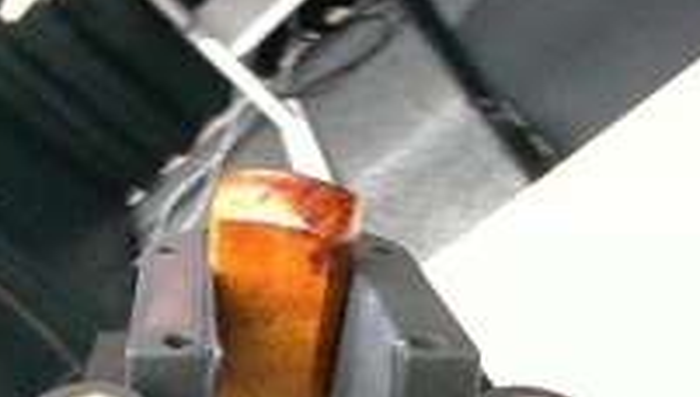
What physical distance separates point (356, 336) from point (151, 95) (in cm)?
208.4

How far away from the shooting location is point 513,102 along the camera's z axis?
74.0cm

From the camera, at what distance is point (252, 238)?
0.290ft

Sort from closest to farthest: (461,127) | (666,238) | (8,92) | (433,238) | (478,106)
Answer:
(666,238) < (478,106) < (433,238) < (461,127) < (8,92)

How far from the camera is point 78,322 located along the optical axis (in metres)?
1.529

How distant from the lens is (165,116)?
212.1cm

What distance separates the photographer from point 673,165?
373 mm

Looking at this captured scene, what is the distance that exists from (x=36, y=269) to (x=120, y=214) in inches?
24.15

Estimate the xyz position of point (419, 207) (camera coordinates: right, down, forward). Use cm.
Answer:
(11.9, 1.8, 143.6)

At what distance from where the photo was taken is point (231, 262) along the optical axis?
0.090 meters

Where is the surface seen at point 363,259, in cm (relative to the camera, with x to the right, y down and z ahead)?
(0.1, 0.8, 9.8)

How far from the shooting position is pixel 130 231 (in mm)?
2067

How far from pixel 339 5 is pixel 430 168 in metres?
0.847

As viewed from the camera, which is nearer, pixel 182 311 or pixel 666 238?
pixel 182 311

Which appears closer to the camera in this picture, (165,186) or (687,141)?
(687,141)

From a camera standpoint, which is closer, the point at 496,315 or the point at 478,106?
the point at 496,315

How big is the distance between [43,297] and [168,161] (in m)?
0.792

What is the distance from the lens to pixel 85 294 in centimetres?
160.0

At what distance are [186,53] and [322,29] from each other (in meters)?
0.383

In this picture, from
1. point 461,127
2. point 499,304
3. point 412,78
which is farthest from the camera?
point 412,78

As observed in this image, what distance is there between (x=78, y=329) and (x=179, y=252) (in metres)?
1.559

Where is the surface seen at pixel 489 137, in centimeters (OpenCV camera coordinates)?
(23.8, -10.5, 143.9)

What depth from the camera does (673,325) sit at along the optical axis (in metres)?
0.322
